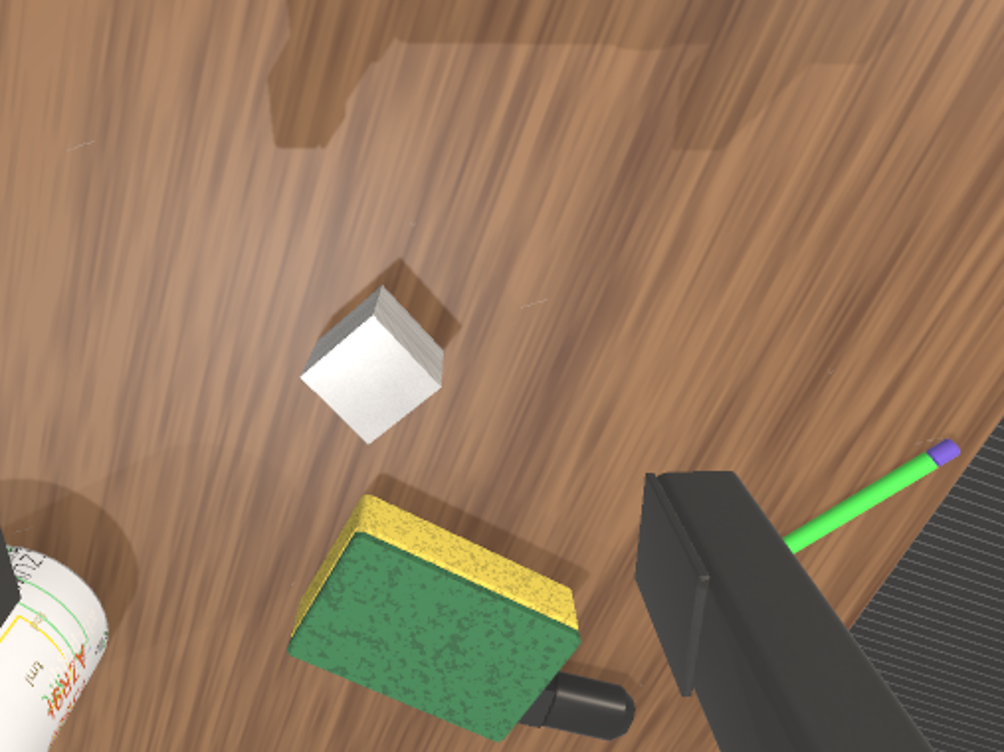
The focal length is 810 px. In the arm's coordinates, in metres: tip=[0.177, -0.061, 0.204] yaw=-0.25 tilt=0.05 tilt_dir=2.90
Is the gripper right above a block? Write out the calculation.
Block: at (375, 365)
Where the gripper would land: (396, 272)
Offset right in the picture ≈ -0.005 m
Offset up in the picture ≈ -0.021 m
Picture right, in the arm's axes = (cos(yaw), sin(yaw)) = (cos(-0.25), sin(-0.25)) = (0.969, -0.247)
Picture up, in the arm's axes = (-sin(yaw), cos(yaw)) = (0.247, 0.969)
Move = offset right · picture right + offset up · picture up = -0.005 · (0.969, -0.247) + (-0.021) · (0.247, 0.969) = (-0.010, -0.019) m
New position = tip + move = (0.177, -0.061) + (-0.010, -0.019) = (0.167, -0.080) m
Distance to move = √((-0.010)² + (-0.019)²) = 0.021 m
Lined up (within 0.02 m)? 0.021 ≥ 0.02, so no
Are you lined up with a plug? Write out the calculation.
Plug: at (583, 707)
Where the gripper would land: (396, 272)
Offset right in the picture ≈ 0.072 m
Offset up in the picture ≈ -0.180 m
Picture right, in the arm's axes = (cos(yaw), sin(yaw)) = (cos(-0.25), sin(-0.25)) = (0.969, -0.247)
Picture up, in the arm's axes = (-sin(yaw), cos(yaw)) = (0.247, 0.969)
Move = offset right · picture right + offset up · picture up = 0.072 · (0.969, -0.247) + (-0.180) · (0.247, 0.969) = (0.025, -0.192) m
New position = tip + move = (0.177, -0.061) + (0.025, -0.192) = (0.202, -0.253) m
Distance to move = √(0.025² + (-0.192)²) = 0.194 m
Lined up (within 0.02 m)? 0.194 ≥ 0.02, so no
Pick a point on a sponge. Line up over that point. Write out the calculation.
Sponge: at (434, 620)
Where the gripper would land: (396, 272)
Offset right in the picture ≈ 0.013 m
Offset up in the picture ≈ -0.123 m
Picture right, in the arm's axes = (cos(yaw), sin(yaw)) = (cos(-0.25), sin(-0.25)) = (0.969, -0.247)
Picture up, in the arm's axes = (-sin(yaw), cos(yaw)) = (0.247, 0.969)
Move = offset right · picture right + offset up · picture up = 0.013 · (0.969, -0.247) + (-0.123) · (0.247, 0.969) = (-0.018, -0.122) m
New position = tip + move = (0.177, -0.061) + (-0.018, -0.122) = (0.159, -0.183) m
Distance to move = √((-0.018)² + (-0.122)²) = 0.123 m
Lined up to begin with (within 0.02 m)? 0.123 ≥ 0.02, so no
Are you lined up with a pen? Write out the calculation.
Pen: at (872, 495)
Where the gripper would land: (396, 272)
Offset right in the picture ≈ 0.175 m
Offset up in the picture ≈ -0.084 m
Picture right, in the arm's axes = (cos(yaw), sin(yaw)) = (cos(-0.25), sin(-0.25)) = (0.969, -0.247)
Picture up, in the arm's axes = (-sin(yaw), cos(yaw)) = (0.247, 0.969)
Move = offset right · picture right + offset up · picture up = 0.175 · (0.969, -0.247) + (-0.084) · (0.247, 0.969) = (0.149, -0.125) m
New position = tip + move = (0.177, -0.061) + (0.149, -0.125) = (0.326, -0.186) m
Distance to move = √(0.149² + (-0.125)²) = 0.194 m
Lined up (within 0.02 m)? 0.194 ≥ 0.02, so no
